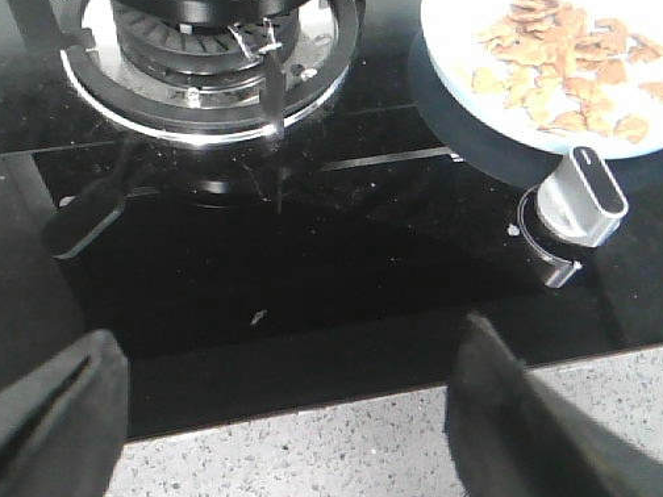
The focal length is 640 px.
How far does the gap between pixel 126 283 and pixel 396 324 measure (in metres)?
0.130

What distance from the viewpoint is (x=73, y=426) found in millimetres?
88

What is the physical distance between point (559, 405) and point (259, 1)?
0.255m

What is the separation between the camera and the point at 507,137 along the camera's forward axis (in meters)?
0.374

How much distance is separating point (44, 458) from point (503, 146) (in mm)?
329

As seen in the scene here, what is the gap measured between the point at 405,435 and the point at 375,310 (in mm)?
58

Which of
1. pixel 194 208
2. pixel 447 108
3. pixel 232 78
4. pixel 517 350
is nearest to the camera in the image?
pixel 517 350

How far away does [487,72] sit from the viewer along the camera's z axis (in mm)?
383

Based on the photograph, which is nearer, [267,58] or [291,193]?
[267,58]

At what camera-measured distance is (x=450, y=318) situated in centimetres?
31.1

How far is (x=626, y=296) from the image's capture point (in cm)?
32.5

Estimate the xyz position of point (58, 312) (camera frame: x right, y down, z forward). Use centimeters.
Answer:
(-12.7, 3.0, 29.7)

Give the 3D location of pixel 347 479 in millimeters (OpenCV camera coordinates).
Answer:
(7, 97, 274)

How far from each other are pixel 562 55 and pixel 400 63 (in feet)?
0.318

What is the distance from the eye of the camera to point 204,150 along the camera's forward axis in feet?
1.150

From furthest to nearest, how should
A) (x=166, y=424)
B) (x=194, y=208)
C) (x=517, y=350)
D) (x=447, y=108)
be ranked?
(x=447, y=108), (x=194, y=208), (x=517, y=350), (x=166, y=424)

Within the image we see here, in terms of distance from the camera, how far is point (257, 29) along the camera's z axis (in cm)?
32.0

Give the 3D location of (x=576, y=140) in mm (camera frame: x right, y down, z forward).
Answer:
(132, -58, 354)

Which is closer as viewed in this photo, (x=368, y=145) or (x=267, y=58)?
(x=267, y=58)

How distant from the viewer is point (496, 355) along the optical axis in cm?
10.1

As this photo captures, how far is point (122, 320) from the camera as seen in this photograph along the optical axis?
0.297m

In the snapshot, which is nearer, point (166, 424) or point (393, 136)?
point (166, 424)

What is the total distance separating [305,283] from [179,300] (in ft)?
0.200
